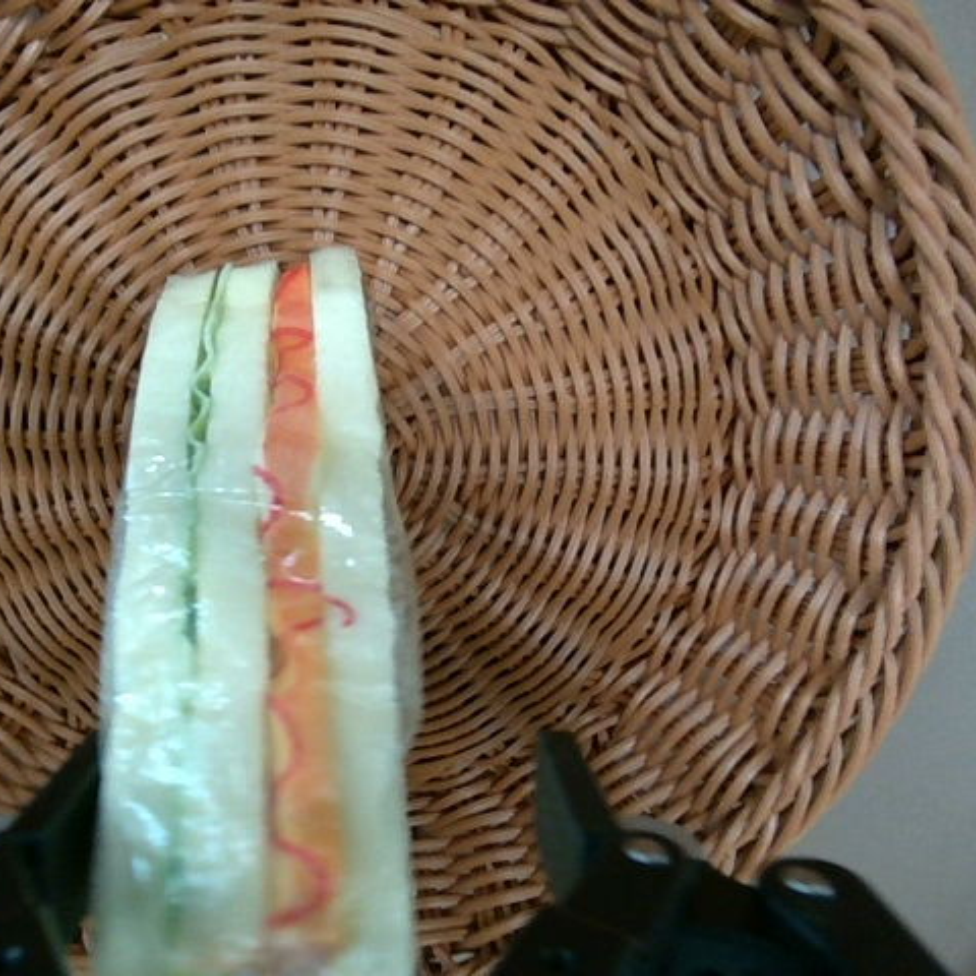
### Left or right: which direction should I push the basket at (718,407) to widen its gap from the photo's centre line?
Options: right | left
right

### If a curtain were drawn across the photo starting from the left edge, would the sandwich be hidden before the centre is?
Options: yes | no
yes

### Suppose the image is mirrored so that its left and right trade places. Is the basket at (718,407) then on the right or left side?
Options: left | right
left

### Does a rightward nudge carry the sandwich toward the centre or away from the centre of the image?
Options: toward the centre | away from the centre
toward the centre

